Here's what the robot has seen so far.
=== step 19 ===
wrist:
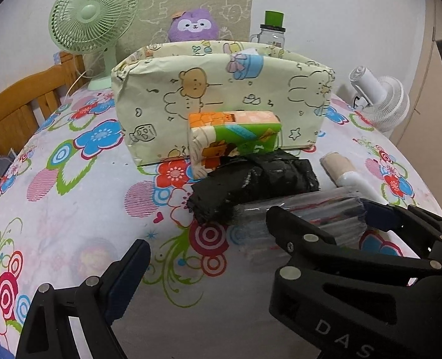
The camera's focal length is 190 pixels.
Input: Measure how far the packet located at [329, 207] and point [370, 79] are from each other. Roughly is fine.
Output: About 28 inches.
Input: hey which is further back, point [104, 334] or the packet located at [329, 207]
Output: The packet located at [329, 207].
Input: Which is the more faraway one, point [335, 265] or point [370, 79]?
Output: Point [370, 79].
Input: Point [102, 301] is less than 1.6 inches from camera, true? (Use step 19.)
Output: No.
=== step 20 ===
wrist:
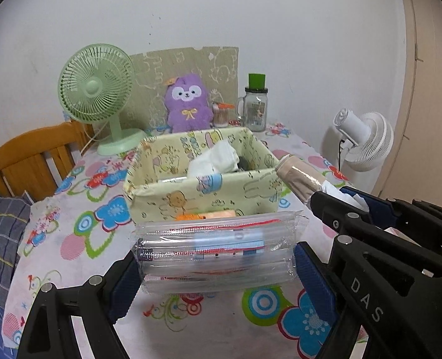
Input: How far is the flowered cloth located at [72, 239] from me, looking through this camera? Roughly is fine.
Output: About 10 inches.
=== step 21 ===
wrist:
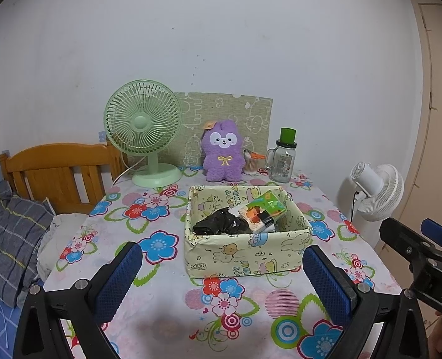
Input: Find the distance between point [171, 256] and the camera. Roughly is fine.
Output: About 13 inches.
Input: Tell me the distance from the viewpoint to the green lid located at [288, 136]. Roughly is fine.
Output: About 24 inches.
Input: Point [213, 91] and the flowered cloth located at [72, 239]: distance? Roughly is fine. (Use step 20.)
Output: About 24 inches.
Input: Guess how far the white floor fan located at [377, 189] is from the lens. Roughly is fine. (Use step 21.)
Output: About 26 inches.
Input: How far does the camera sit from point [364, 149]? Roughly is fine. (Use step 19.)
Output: About 9 inches.
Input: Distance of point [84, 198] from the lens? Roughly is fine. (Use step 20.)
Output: About 13 inches.
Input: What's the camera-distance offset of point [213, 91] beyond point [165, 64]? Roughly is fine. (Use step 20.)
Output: About 3 inches.
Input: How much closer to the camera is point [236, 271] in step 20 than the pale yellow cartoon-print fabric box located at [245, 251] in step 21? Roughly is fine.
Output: 6 inches.
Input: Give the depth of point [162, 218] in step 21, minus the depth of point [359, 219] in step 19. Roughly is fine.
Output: 13 inches.
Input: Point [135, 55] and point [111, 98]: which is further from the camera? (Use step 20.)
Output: Point [135, 55].
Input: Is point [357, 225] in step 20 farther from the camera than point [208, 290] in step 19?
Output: No.
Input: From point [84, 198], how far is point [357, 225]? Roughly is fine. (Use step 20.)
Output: About 17 inches.
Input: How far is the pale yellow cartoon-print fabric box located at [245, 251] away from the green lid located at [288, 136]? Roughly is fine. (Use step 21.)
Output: About 18 inches.
